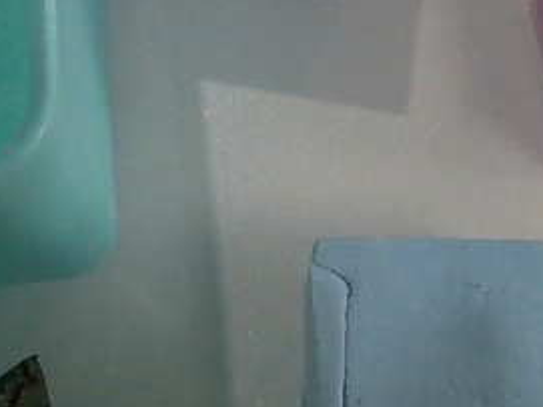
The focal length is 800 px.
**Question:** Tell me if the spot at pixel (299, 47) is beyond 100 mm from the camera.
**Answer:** yes

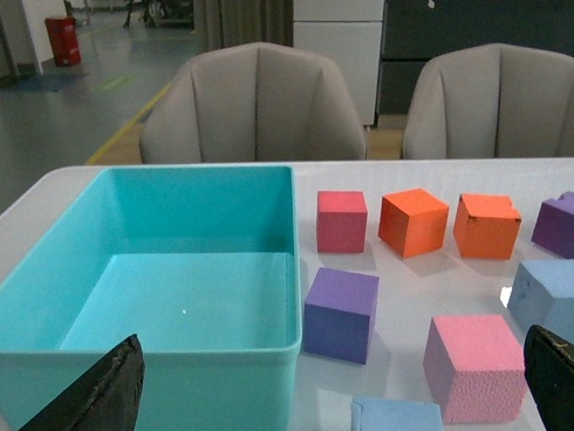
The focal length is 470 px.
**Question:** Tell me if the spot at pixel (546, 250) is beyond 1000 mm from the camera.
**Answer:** no

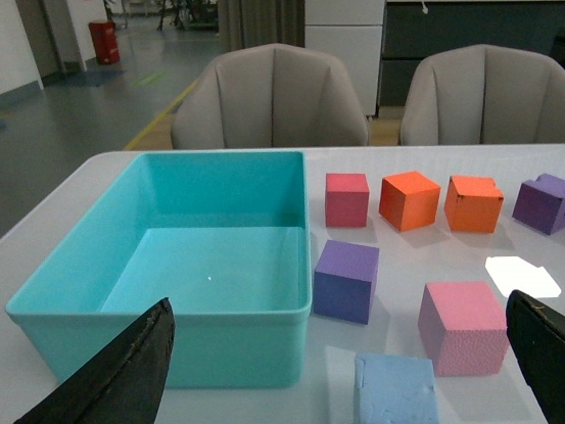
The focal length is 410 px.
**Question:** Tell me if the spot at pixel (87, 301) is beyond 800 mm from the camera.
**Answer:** no

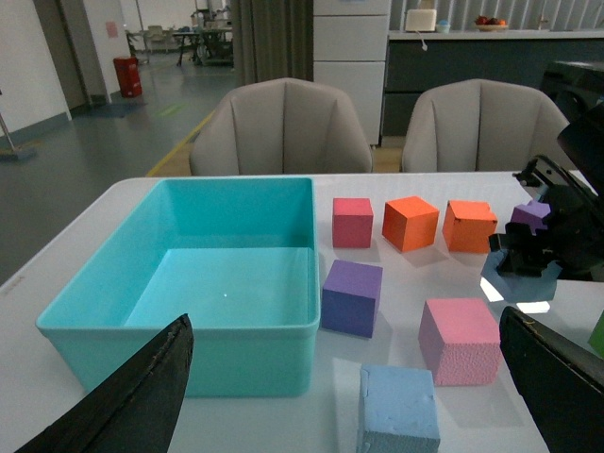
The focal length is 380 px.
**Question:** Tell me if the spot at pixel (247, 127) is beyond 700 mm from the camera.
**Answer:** yes

